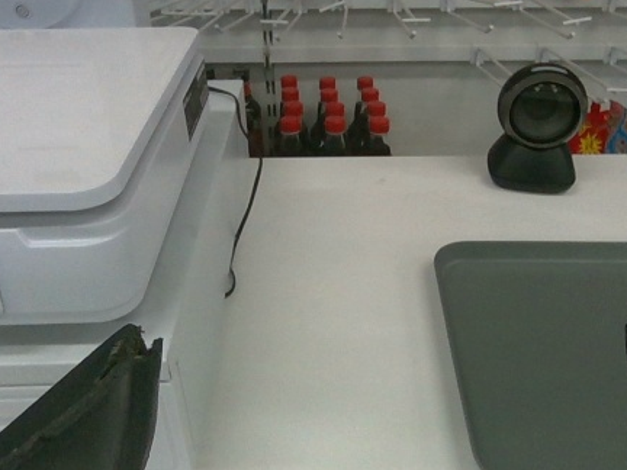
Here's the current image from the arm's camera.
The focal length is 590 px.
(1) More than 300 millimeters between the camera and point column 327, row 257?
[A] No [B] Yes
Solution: [B]
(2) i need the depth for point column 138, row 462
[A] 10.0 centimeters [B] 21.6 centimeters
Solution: [A]
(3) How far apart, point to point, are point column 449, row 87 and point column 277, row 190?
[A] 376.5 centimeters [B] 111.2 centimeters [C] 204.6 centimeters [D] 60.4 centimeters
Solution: [D]
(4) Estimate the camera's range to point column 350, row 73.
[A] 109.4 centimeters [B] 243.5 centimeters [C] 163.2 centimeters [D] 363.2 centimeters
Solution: [A]
